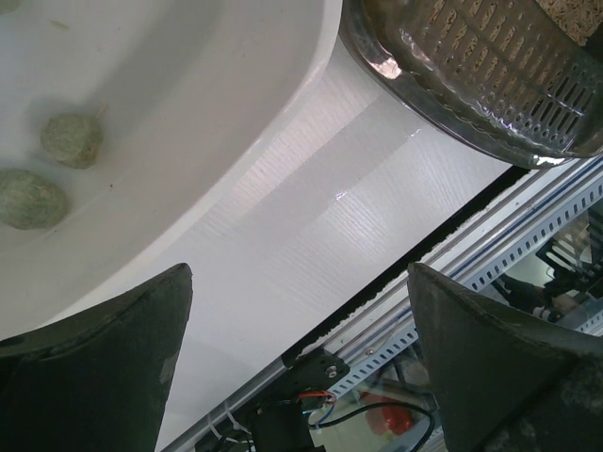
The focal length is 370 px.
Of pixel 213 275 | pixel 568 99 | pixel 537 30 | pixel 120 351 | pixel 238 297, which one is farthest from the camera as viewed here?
pixel 238 297

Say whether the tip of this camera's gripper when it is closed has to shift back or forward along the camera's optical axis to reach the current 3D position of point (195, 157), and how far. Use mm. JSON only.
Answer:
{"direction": "forward", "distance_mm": 39}

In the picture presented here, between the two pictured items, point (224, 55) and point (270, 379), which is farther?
point (270, 379)

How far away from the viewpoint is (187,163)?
19.0 centimetres

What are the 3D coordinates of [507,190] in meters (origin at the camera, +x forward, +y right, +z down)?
(0.366, 0.204, -0.036)

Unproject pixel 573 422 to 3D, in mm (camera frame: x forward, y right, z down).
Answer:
(62, 46, 33)

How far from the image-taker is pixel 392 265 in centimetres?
37.2

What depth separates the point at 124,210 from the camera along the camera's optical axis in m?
0.204

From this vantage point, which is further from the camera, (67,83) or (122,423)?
(67,83)

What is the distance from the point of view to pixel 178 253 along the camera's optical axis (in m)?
0.275

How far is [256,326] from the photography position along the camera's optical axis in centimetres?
35.2

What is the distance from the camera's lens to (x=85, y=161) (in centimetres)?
19.9

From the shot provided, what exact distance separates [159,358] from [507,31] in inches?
8.48

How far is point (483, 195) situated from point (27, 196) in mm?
367

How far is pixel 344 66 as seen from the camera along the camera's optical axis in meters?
0.238

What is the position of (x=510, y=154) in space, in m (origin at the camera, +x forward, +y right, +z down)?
(0.240, 0.136, -0.047)

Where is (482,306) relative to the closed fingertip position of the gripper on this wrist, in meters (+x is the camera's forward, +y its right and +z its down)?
(-0.054, 0.049, 0.002)

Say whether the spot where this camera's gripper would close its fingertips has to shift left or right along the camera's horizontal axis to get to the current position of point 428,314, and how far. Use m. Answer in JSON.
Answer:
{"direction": "right", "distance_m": 0.044}

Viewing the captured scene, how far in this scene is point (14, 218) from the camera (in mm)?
195

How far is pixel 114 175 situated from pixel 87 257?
0.051 metres

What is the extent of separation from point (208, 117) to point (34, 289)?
0.131 m

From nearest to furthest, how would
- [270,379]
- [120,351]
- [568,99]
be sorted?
1. [120,351]
2. [568,99]
3. [270,379]

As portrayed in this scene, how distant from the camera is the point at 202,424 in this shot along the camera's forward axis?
416 mm

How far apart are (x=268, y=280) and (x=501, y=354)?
256mm

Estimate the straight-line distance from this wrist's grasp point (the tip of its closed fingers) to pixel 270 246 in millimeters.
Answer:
155

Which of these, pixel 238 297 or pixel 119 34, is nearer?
pixel 119 34

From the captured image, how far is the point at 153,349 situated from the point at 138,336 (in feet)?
0.038
